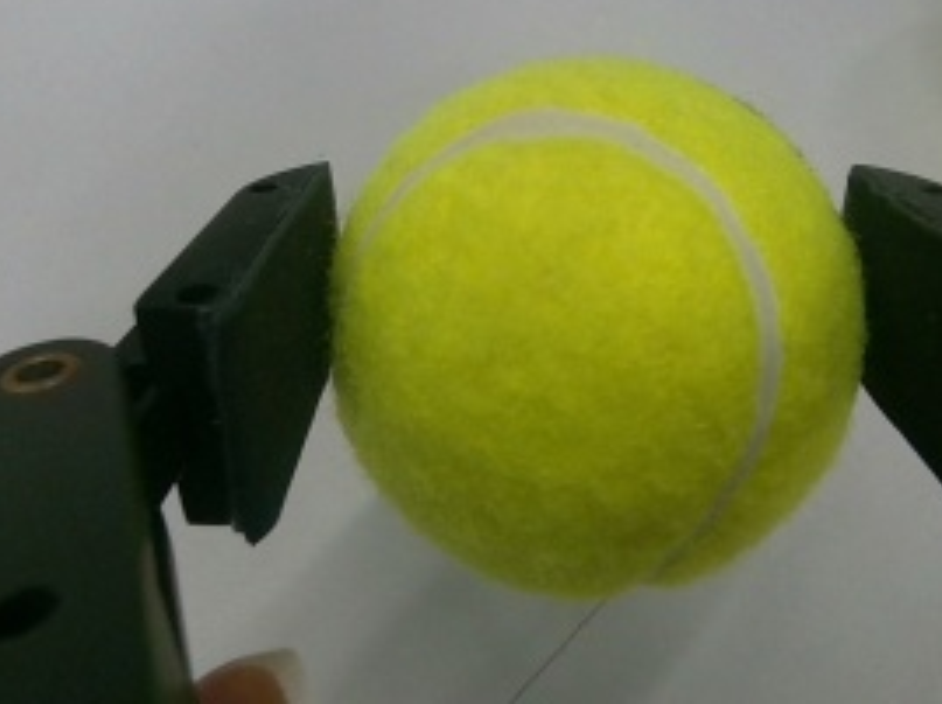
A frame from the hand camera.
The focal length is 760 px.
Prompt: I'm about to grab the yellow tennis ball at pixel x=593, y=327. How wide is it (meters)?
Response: 0.066 meters.

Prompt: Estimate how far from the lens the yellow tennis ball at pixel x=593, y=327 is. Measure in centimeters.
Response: 8.0 centimeters.

